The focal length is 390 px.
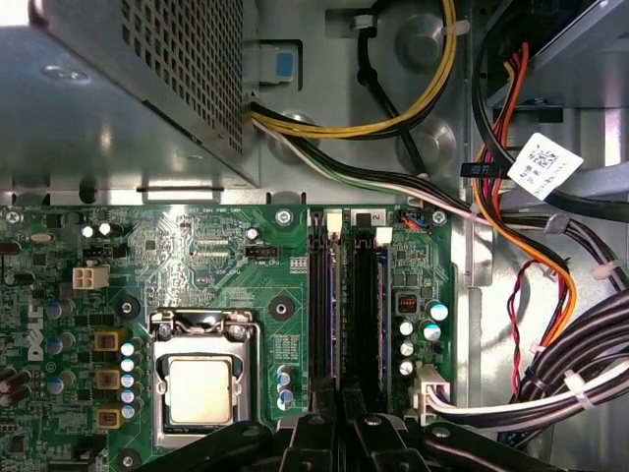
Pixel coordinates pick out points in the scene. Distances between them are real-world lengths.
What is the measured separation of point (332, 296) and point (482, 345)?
0.273ft

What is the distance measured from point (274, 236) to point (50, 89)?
0.414 feet

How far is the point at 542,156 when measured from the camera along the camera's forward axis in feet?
0.330

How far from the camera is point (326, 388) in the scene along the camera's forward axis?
143 mm

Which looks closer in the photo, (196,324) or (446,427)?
(446,427)

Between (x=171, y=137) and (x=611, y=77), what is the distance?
0.164 metres

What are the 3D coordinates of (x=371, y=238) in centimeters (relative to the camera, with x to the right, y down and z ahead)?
(2.6, -0.1, 17.2)

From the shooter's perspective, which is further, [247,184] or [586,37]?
[247,184]

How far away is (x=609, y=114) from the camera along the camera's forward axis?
7.29 inches

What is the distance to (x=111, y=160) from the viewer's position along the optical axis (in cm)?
12.5

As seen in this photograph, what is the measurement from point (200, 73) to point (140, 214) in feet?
0.340

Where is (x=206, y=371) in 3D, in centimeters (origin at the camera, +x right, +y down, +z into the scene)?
(-4.9, 6.1, 18.0)

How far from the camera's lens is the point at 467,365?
0.632ft

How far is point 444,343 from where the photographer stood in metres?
0.179

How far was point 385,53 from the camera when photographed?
0.193m

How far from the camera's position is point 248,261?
0.186 meters

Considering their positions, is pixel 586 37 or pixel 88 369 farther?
pixel 88 369

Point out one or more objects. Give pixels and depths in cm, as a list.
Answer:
- ram (335, 304): 17.0 cm
- power supply (127, 88): 6.5 cm
- bare CPU (200, 389): 18.0 cm
